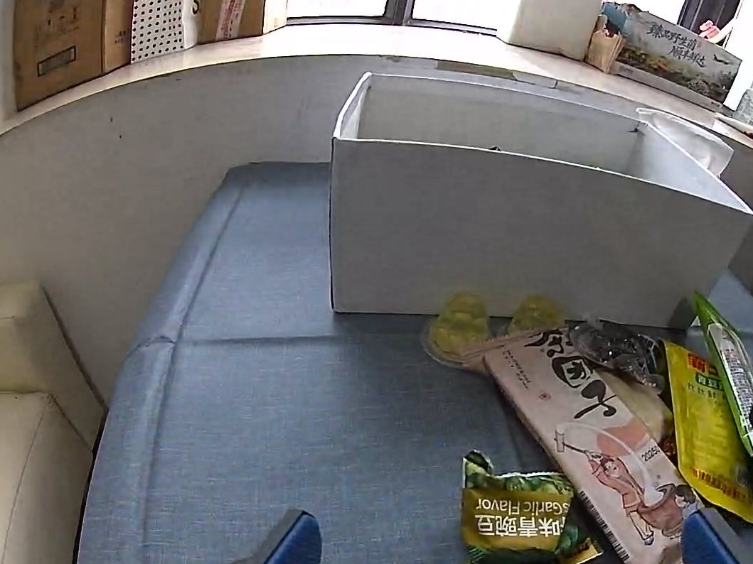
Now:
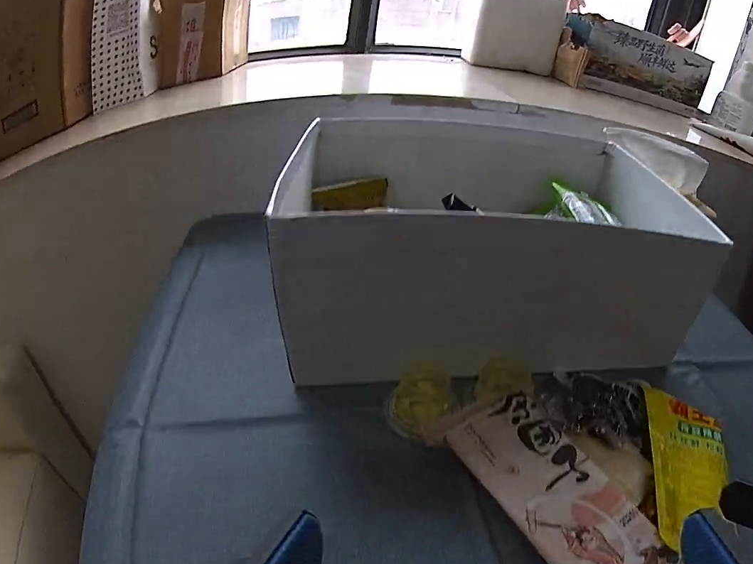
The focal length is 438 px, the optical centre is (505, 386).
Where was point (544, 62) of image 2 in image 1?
[578, 46]
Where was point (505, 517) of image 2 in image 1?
[533, 443]
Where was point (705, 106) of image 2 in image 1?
[731, 102]
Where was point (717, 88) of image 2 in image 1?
[744, 85]
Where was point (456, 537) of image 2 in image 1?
[486, 457]
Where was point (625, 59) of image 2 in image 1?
[657, 50]
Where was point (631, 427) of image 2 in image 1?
[653, 374]
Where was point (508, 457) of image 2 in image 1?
[540, 384]
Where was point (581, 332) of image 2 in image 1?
[611, 282]
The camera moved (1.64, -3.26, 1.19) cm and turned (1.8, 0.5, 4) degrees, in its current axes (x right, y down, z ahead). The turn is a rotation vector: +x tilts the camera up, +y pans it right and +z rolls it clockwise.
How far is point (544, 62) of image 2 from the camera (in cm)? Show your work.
Same point in image 1: (578, 46)
Lens distortion: too large to triangulate
Depth: about 67.2 cm
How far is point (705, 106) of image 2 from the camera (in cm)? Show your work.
Same point in image 1: (731, 102)
Lens distortion: too large to triangulate
Depth: about 81.5 cm
